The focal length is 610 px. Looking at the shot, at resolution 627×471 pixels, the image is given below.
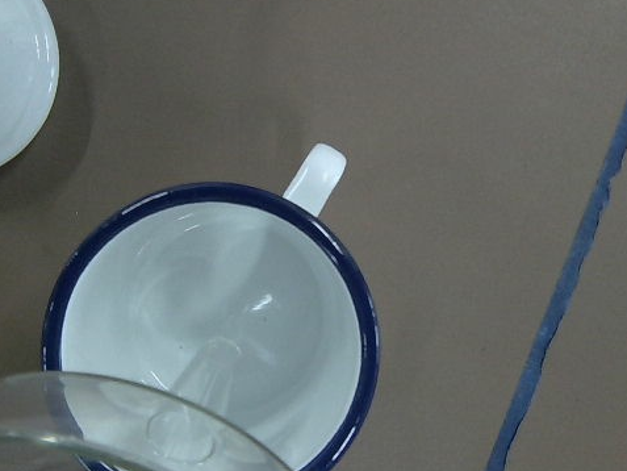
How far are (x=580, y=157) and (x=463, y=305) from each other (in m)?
0.093

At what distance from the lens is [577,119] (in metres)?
0.308

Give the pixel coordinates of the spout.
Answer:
(183,428)

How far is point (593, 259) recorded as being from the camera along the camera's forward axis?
309mm

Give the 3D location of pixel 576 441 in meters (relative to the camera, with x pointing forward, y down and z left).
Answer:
(0.309, 0.104, -0.133)

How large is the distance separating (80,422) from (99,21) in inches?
7.53

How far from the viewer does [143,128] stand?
293 mm

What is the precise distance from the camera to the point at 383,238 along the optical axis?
0.302 meters

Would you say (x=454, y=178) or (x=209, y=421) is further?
(x=454, y=178)

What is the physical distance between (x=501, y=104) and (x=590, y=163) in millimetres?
53

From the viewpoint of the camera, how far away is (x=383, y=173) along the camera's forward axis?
0.990 feet

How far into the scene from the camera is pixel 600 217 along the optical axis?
309mm

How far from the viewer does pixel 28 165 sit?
0.950 ft

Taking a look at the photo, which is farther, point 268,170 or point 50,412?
point 268,170

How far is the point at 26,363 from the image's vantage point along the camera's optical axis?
290mm

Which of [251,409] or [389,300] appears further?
[389,300]

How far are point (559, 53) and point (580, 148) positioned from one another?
0.047 meters

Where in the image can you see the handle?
(316, 171)

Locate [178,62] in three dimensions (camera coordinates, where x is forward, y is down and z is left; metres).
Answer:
(0.294, -0.083, 0.065)
